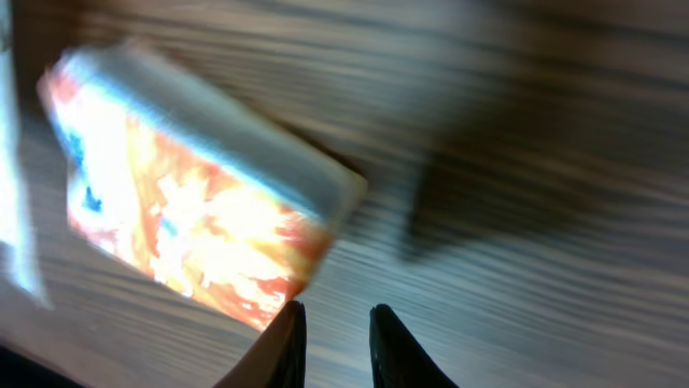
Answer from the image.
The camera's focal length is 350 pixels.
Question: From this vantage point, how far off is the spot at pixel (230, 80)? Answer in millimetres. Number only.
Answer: 92

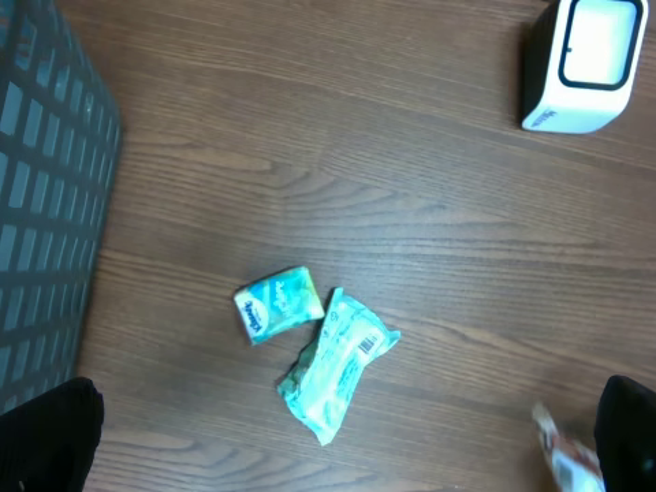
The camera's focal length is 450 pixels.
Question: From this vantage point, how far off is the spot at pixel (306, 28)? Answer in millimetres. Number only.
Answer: 465

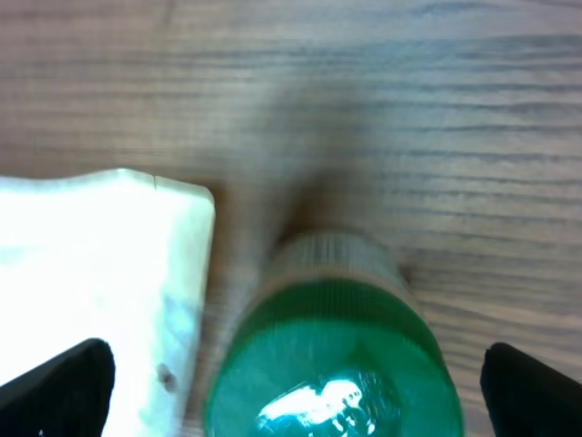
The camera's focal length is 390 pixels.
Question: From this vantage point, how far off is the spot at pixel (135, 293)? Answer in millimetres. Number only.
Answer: 162

